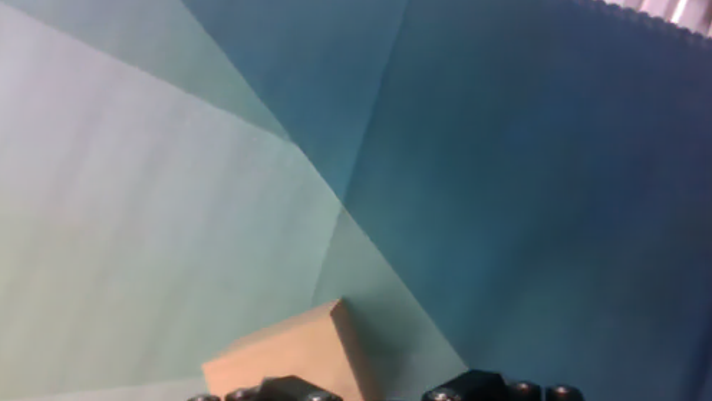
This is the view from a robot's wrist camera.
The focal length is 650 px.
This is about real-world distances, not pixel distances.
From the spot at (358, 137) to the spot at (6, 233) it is 18.8 cm.
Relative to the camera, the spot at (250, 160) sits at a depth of 34.1 cm.
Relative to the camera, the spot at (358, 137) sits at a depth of 33.8 cm.
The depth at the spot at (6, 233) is 34.8 cm.
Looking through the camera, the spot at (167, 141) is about 34.5 cm away.
